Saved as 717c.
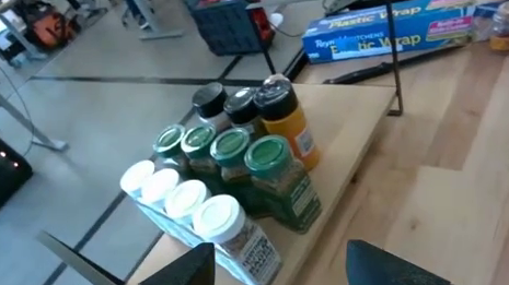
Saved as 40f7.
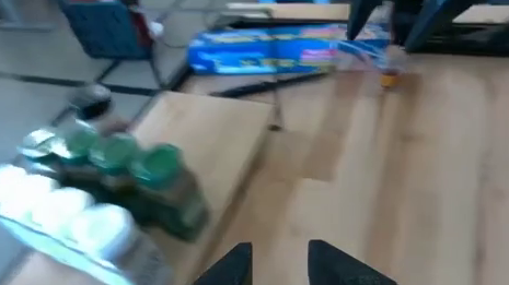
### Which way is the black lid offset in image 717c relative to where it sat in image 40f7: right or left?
Right

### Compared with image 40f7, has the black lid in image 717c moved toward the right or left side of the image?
Right

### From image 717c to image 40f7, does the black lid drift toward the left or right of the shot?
Left

